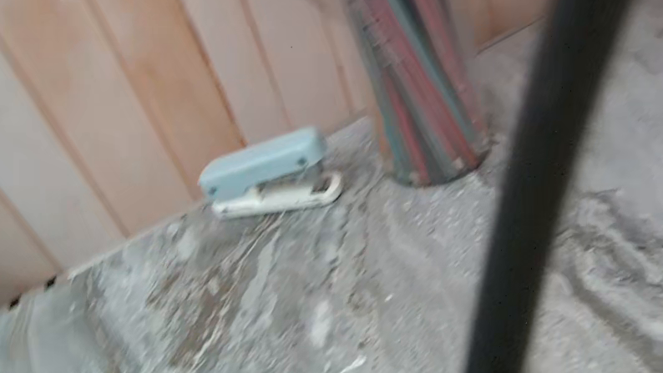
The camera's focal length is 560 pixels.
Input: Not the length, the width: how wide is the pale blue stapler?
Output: 0.05 m
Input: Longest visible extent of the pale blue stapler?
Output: 0.09 m
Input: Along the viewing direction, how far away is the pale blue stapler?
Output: 0.41 m
